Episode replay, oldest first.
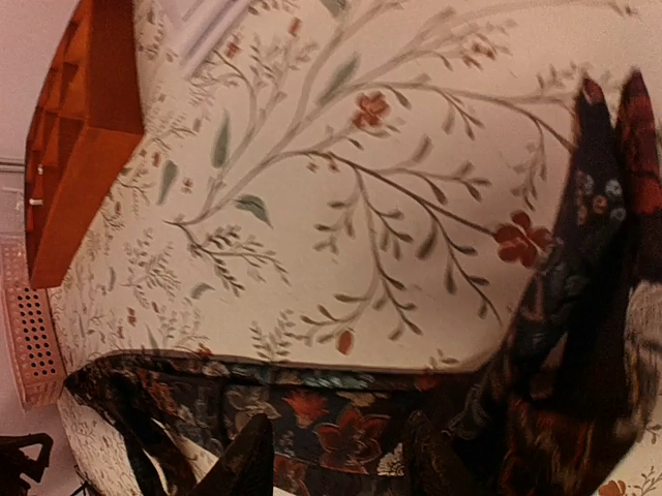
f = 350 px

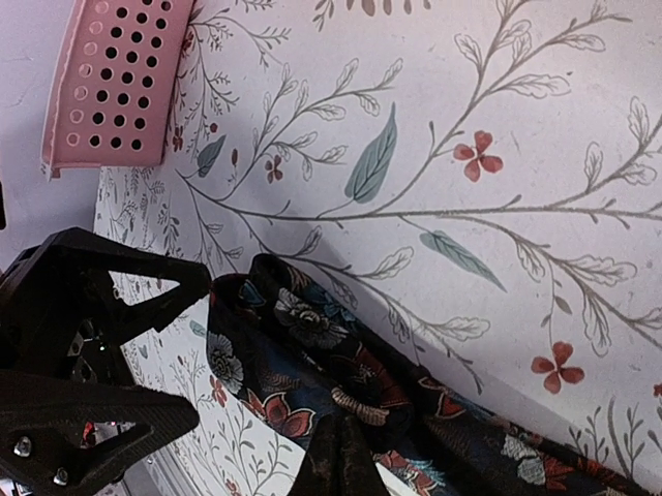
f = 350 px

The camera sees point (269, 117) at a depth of 150 mm.
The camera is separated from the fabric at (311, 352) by 110 mm.
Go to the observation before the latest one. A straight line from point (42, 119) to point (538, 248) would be 509 mm long.
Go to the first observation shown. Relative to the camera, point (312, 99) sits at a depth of 148 mm.
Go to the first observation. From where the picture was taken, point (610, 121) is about 84 mm away.
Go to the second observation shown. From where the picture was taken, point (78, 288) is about 141 mm away.
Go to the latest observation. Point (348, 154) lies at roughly 121 mm from the camera.
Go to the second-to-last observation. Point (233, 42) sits 179 mm from the camera.
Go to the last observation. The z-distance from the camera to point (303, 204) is 137 mm.
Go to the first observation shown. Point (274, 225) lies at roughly 161 mm from the camera.
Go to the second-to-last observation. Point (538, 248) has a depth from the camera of 101 mm.
